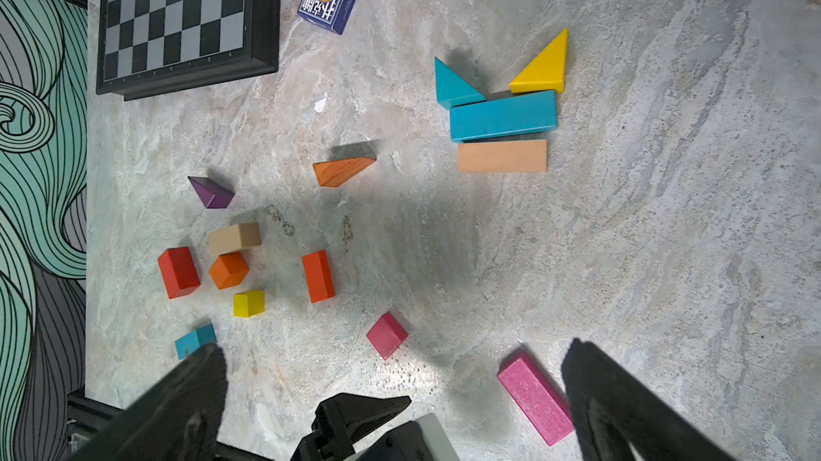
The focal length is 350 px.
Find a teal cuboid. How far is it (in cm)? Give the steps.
Pixel: (521, 114)
Edge pixels: (450, 123), (555, 109)
Size in the image = sqrt((555 - 450)**2 + (123 - 109)**2) = 106 px
True size ~ 8.6 cm
Distance = focal length * true size / size in the image = 350 * 8.6 / 106 = 28.4 cm
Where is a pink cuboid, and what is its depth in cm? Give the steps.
Pixel: (524, 381)
Edge pixels: (521, 409), (553, 386)
Size in the image = sqrt((553 - 521)**2 + (409 - 386)**2) = 39 px
True size ~ 3.1 cm
Distance = focal length * true size / size in the image = 350 * 3.1 / 39 = 27.8 cm
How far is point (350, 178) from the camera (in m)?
0.379
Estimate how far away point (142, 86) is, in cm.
51.7
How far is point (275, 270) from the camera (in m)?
0.417
